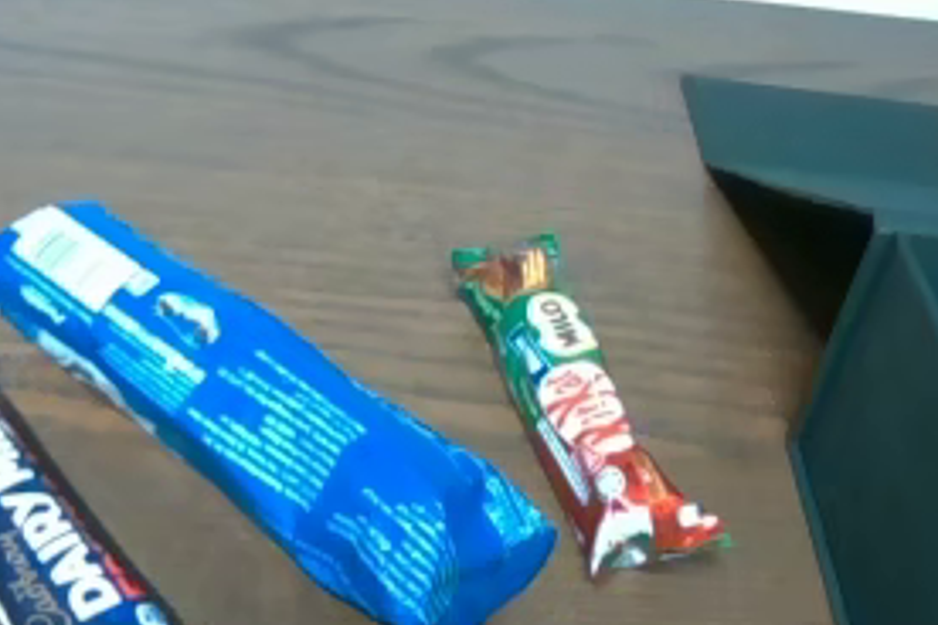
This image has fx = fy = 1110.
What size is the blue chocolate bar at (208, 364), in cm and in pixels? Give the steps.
Actual span ≈ 16.6 cm
Edge pixels: (28, 218), (503, 604)
Span in pixels = √((503 − 28)² + (604 − 218)²) = 612 px
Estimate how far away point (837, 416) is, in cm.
31.0
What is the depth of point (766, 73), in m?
0.52
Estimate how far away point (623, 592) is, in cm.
29.1
